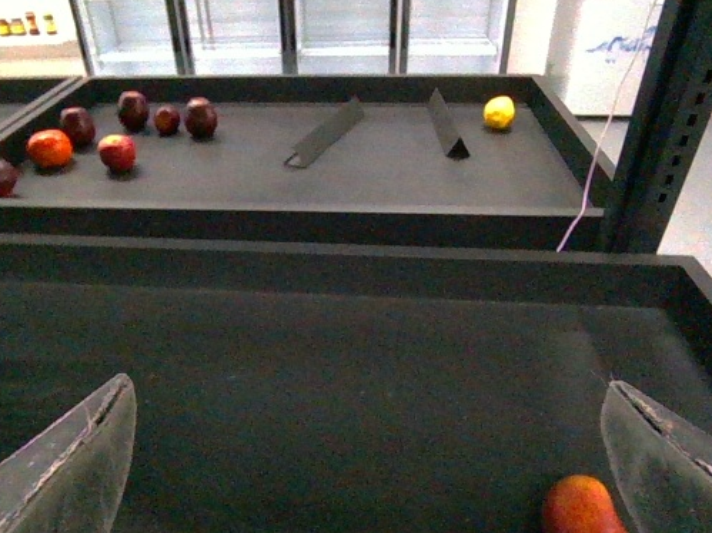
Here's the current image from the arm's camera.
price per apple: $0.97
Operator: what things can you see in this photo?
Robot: there are dark display trays with some round fruit-like items, two dark divider strips, a thin hanging cord, a dark metal post and glass-front shelving at the back.
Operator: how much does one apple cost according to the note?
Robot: one apple costs $0.97.
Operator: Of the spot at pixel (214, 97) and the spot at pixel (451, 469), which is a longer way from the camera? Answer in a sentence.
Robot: Of the spot at pixel (214, 97) and the spot at pixel (451, 469), the more remote from the camera is the spot at pixel (214, 97).
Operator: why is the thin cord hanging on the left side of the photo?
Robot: the thin cord is actually hanging on the right side, near the dark metal post.
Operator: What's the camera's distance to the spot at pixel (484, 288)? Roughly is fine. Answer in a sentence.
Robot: The camera sees the spot at pixel (484, 288) at a depth of 80 cm.
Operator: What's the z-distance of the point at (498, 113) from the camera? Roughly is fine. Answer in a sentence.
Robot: The z-distance from the camera to the point at (498, 113) is 133 cm.
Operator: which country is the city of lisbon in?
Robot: lisbon is in portugal.
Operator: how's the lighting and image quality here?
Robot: the background is bright while the dark trays in front look dim, and the picture is a bit soft and grainy.
